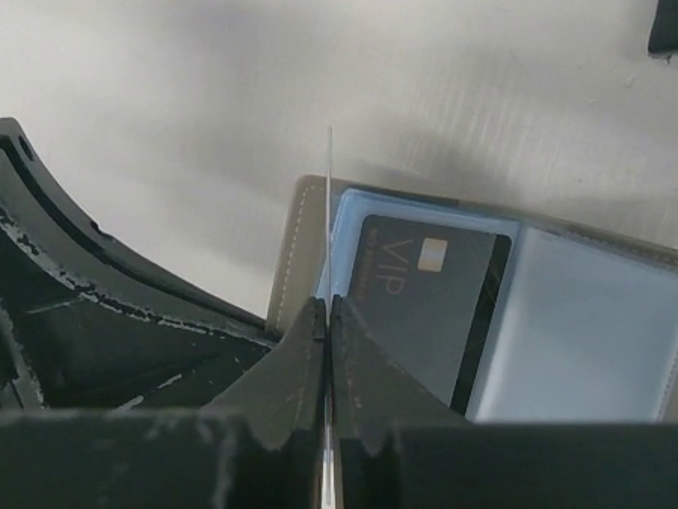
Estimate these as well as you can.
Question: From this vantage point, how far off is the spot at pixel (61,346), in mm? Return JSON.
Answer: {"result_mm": 157}

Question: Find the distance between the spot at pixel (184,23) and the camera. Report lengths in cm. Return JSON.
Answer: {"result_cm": 28.1}

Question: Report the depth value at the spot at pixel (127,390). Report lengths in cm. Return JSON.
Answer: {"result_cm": 17.5}

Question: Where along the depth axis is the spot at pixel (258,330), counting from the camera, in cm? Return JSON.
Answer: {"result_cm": 20.6}

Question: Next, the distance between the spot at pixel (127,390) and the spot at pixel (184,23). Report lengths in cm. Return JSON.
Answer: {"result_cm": 18.5}

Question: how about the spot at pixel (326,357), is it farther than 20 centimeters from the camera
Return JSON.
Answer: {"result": false}

